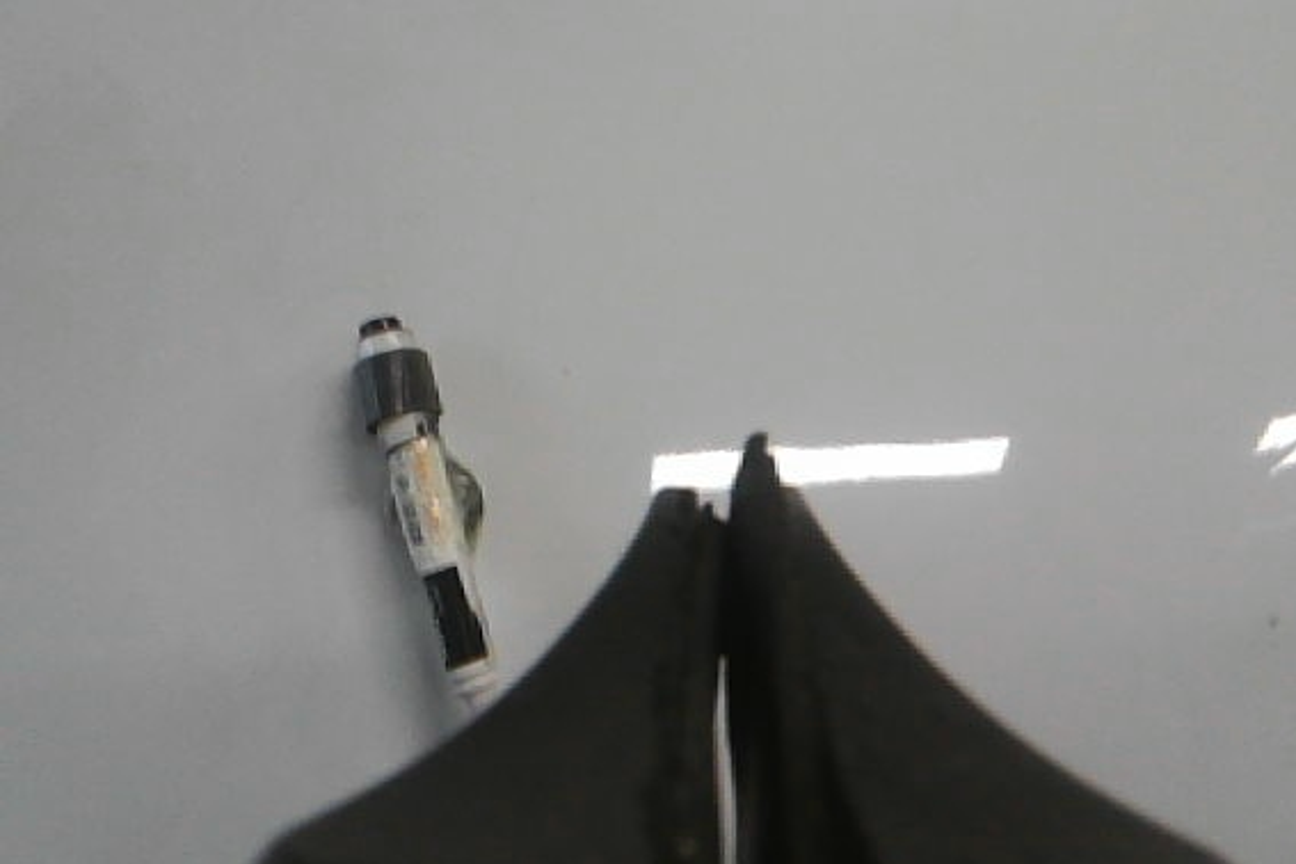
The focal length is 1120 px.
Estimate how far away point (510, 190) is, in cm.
39.8
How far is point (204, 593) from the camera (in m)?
0.356
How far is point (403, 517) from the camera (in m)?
0.347
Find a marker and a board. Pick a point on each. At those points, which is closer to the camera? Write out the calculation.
Marker: pixel (426, 504), depth ≈ 34.6 cm
Board: pixel (1027, 154), depth ≈ 42.0 cm
Compare the depths: 34.6 < 42.0
Closer to the camera: marker
